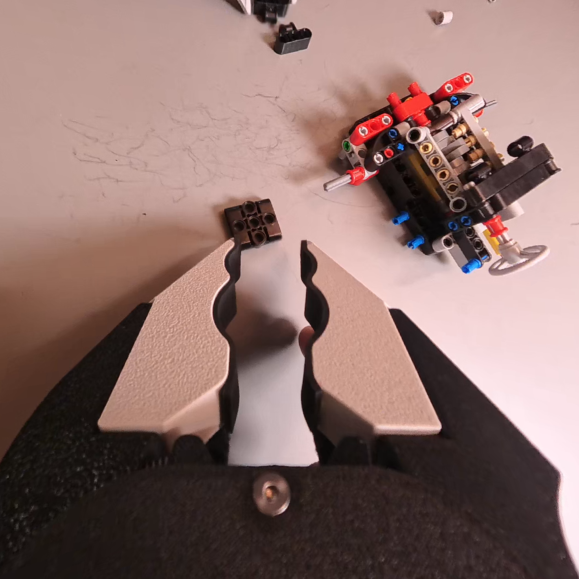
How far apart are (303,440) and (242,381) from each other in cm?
4.0

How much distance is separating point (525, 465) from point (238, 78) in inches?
8.01

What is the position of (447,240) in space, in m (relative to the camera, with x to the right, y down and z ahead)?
(0.086, -0.028, 0.178)

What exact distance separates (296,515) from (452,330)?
0.535 feet

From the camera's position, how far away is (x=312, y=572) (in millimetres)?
44

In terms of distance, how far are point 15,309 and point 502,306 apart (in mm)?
253

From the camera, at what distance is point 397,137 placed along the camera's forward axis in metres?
0.165

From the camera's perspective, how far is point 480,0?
0.232 meters

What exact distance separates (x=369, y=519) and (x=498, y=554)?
17 millimetres

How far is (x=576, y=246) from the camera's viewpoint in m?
0.218

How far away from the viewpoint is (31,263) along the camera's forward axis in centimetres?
13.5

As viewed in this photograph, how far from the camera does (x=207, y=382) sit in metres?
0.071

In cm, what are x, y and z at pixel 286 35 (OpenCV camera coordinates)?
(-0.3, -14.8, 17.6)

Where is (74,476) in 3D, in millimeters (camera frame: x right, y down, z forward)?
(-38, 32, 55)

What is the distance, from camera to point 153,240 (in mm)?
150

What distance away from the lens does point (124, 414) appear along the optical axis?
0.211 ft

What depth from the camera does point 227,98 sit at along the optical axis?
0.559 ft
